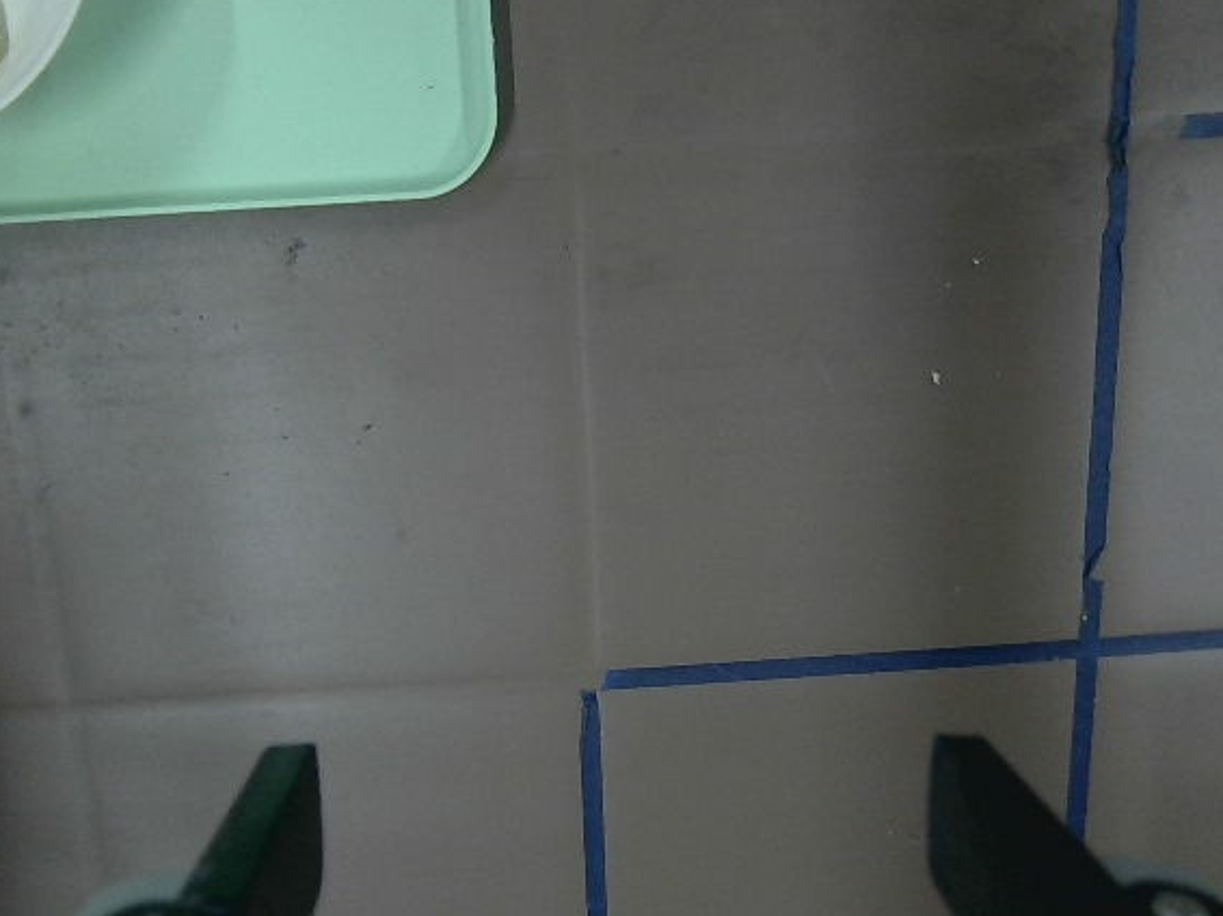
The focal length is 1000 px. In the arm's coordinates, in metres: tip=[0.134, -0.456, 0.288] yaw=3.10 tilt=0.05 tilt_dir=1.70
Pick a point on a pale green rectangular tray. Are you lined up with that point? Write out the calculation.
Pale green rectangular tray: at (277, 46)
Going straight down, the gripper lands at: (568, 437)
Gap right in the picture: about -0.116 m
Gap up in the picture: about 0.169 m
Picture right, in the arm's axes = (cos(yaw), sin(yaw)) = (cos(3.10), sin(3.10)) = (-0.999, 0.042)
Picture up, in the arm's axes = (-sin(yaw), cos(yaw)) = (-0.042, -0.999)
Move = gap right * picture right + gap up * picture up = -0.116 * (-0.999, 0.042) + 0.169 * (-0.042, -0.999) = (0.109, -0.174) m
Target = tip + move = (0.134, -0.456) + (0.109, -0.174) = (0.243, -0.630) m
Distance to move = sqrt(0.109^2 + (-0.174)^2) = 0.205 m
Lined up (within 0.02 m)? 0.205 >= 0.02, so no
